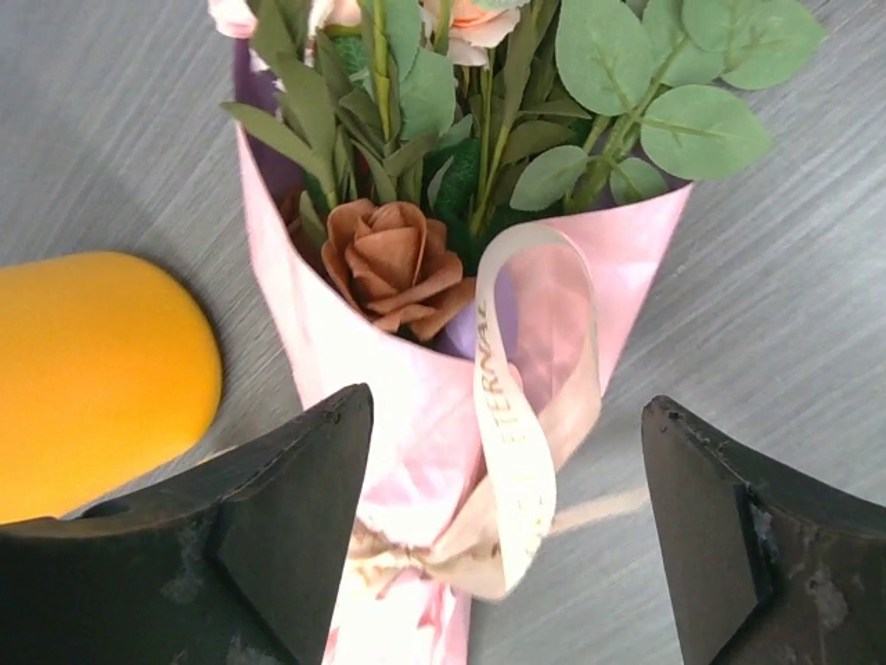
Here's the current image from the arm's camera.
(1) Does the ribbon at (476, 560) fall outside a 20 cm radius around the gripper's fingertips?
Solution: No
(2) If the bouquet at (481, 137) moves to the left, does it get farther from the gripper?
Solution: Yes
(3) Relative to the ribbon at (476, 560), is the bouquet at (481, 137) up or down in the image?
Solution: Up
